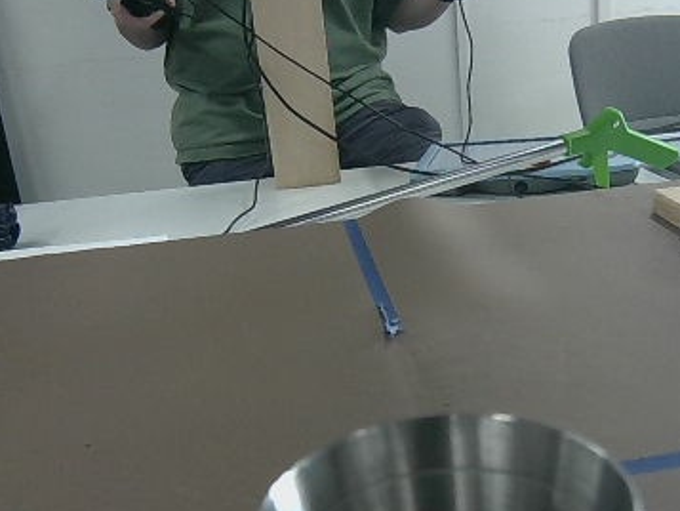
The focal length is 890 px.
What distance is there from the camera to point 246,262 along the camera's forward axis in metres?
0.615

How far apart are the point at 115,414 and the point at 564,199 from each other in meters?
0.407

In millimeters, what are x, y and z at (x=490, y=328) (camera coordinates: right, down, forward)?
(79, 38, 457)

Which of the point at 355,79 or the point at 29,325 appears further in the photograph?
the point at 355,79

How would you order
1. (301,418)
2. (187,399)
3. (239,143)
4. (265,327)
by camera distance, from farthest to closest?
(239,143) > (265,327) > (187,399) > (301,418)

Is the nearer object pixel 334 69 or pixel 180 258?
pixel 180 258

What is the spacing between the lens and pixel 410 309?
1.632 feet

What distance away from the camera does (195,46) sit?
1585mm

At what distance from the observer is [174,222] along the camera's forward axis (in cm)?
117.1

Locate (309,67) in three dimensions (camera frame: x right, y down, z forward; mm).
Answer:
(-41, -258, 1250)

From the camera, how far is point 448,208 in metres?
0.696

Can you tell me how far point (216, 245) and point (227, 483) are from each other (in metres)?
0.339

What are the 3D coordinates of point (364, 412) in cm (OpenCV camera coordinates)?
(1.1, 6.8, 38.3)

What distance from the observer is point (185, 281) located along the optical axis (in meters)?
0.592

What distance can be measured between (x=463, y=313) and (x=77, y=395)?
7.97 inches

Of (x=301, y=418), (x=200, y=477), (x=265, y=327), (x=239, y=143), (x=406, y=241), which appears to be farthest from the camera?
(x=239, y=143)

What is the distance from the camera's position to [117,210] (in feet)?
4.119

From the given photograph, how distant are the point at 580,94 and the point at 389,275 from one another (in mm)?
1704

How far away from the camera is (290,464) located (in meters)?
0.349

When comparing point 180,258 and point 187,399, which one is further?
point 180,258

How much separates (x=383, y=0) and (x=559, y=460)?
1589 mm

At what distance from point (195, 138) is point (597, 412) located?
1324 millimetres

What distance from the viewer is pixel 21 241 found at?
3.736 ft
